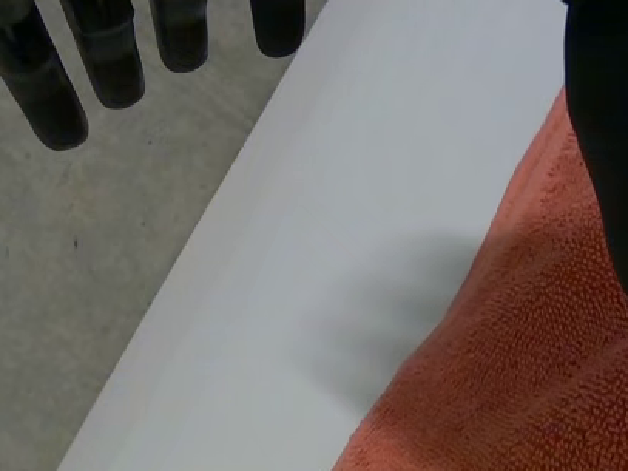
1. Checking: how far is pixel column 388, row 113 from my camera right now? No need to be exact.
Close to 40cm.
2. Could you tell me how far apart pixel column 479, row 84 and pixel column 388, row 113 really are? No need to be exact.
8cm or so.
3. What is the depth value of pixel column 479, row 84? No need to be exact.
Somewhere near 33cm.
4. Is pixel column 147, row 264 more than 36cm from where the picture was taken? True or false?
true
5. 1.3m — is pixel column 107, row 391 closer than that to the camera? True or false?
true
